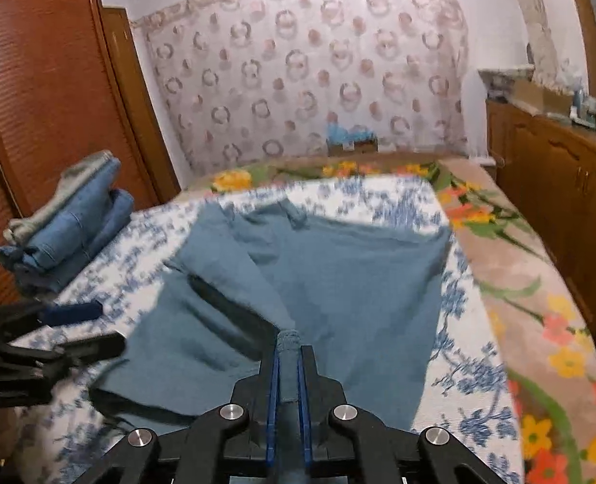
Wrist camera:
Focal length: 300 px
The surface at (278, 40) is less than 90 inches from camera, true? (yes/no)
Yes.
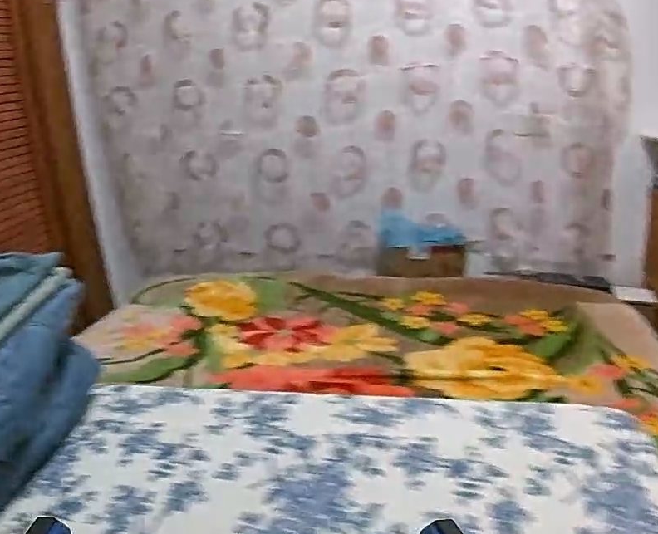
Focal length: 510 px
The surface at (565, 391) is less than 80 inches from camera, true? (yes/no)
Yes.
